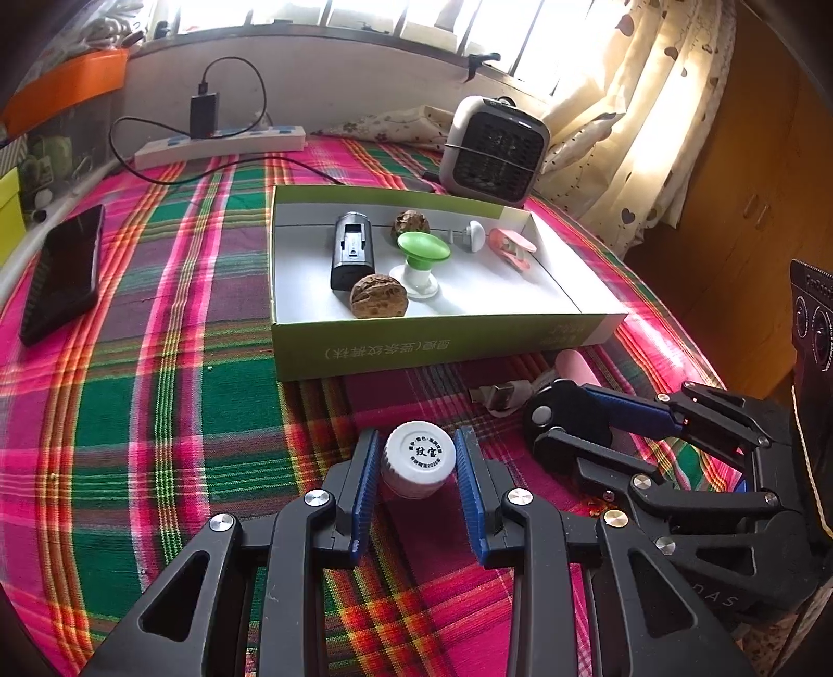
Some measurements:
Query: Which side of the pink clip is the inner side, facing the black battery near (350, 250), in the image, right or left?
Result: left
Query: So that the arms' paths don't cross, which object should the left-hand arm in the image handle, the pink clip or the black battery near (350, 250)?
Result: the black battery
